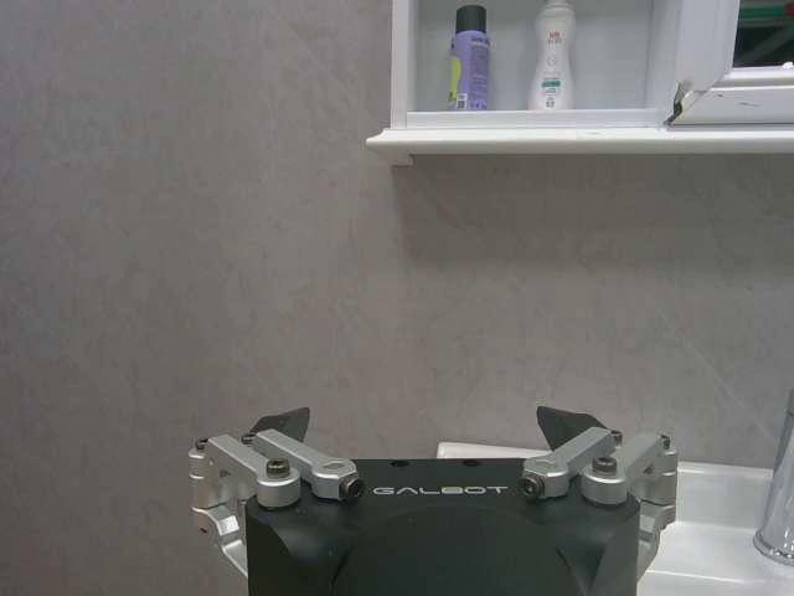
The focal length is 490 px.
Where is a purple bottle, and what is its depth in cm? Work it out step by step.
Location: (469, 42)
Edge pixels: (451, 57), (489, 58)
Size in pixels = √((489 − 451)² + (58 − 57)²) = 38 px
Real size ≈ 4.1 cm
Distance from the camera = focal length × real size ÷ size in pixels = 490 × 4.1 ÷ 38 = 52.9 cm
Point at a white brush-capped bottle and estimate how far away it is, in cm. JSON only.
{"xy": [552, 81], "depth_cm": 53.6}
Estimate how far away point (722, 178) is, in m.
0.565
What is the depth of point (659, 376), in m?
0.609
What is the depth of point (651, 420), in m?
0.619
